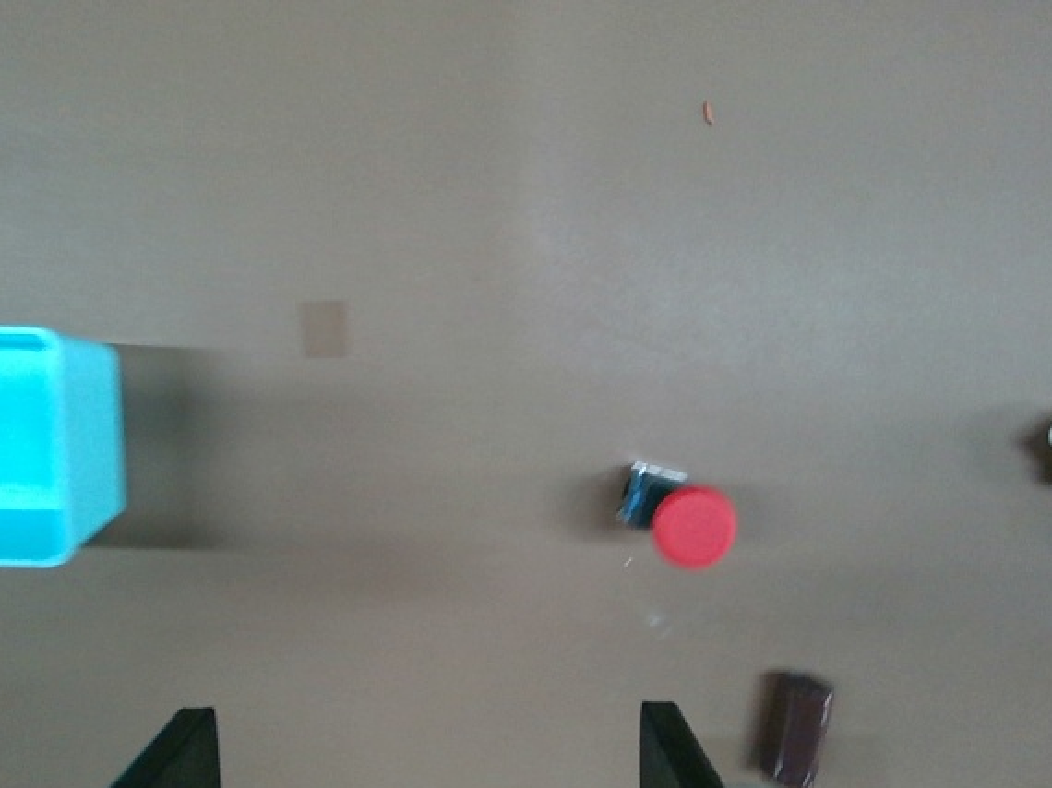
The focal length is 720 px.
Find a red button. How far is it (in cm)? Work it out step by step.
Location: (696, 521)
Edges: (652, 526), (735, 526)
Size in the image = 735 − 652 = 83 px
True size ≈ 4.0 cm
Distance from the camera = focal length × true size ÷ size in the image = 720 × 4.0 ÷ 83 = 34.7 cm
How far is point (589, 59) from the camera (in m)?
0.364
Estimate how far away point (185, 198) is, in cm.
37.1
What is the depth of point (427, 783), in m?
0.435
